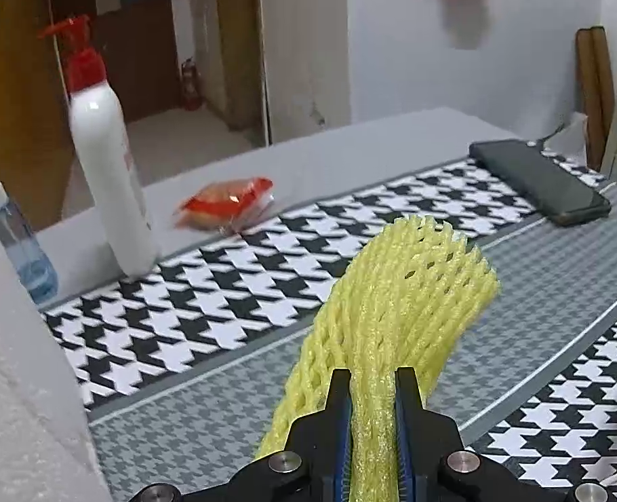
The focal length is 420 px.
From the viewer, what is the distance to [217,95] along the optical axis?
9.767ft

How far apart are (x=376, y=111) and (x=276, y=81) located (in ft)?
2.25

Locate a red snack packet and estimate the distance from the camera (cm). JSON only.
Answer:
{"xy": [226, 203], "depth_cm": 34.7}

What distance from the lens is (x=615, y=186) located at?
367mm

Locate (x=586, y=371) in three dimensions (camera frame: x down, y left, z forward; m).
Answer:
(0.070, -0.160, 0.196)

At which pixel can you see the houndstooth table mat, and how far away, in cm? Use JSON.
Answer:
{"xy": [247, 290], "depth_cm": 28.9}

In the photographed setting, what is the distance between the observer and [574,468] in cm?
15.2

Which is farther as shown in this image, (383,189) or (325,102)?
(325,102)

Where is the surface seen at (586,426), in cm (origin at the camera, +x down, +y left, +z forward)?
(9.1, -14.2, 16.8)

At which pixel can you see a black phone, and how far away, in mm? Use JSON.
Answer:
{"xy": [538, 192], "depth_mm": 340}

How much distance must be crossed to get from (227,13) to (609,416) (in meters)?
2.81

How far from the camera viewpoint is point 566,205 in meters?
0.32

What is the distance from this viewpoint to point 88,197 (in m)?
2.27

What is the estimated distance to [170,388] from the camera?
22.5 cm

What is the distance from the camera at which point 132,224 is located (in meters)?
0.29

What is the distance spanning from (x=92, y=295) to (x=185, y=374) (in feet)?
0.42

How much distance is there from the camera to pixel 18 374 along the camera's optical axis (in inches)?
5.32

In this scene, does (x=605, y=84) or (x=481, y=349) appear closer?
(x=481, y=349)

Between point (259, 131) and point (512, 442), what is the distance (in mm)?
2666

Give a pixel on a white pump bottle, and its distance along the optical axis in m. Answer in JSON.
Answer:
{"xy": [104, 168], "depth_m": 0.260}

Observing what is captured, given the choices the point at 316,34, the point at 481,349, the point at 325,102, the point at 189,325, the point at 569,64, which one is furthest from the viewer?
the point at 569,64

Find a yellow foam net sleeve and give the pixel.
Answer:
(403, 290)

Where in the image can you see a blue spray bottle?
(11, 234)
